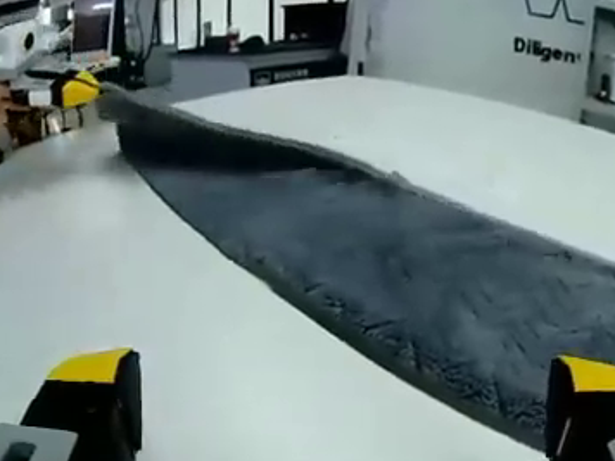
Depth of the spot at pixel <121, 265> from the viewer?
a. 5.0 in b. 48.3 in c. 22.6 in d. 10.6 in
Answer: d
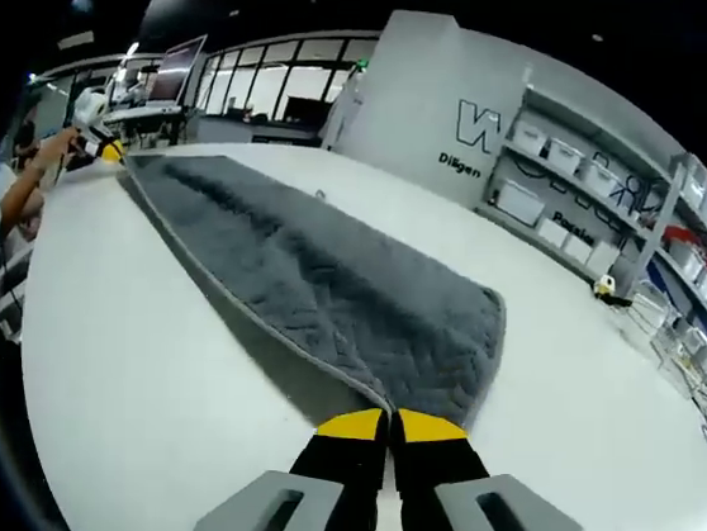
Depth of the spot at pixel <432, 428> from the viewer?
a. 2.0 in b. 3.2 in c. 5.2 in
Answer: b
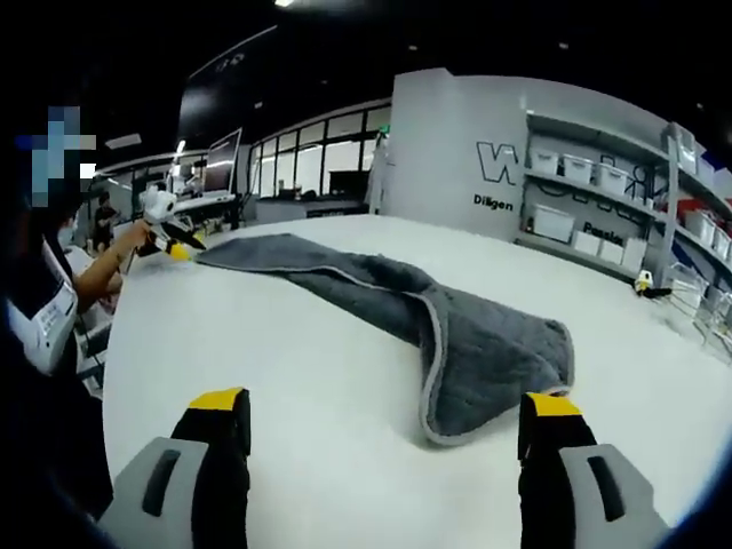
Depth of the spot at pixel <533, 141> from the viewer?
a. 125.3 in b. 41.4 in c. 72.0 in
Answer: c
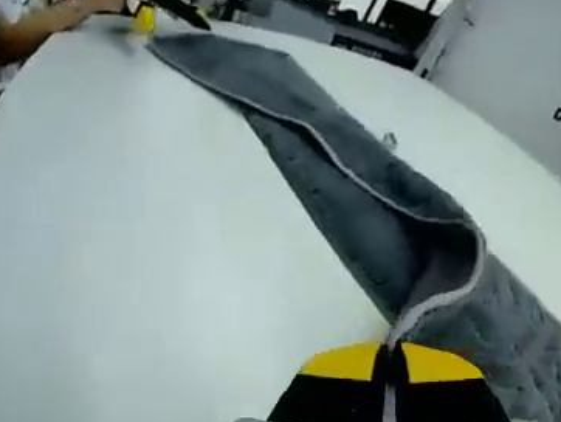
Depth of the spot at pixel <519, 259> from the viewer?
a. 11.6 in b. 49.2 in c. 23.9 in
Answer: a
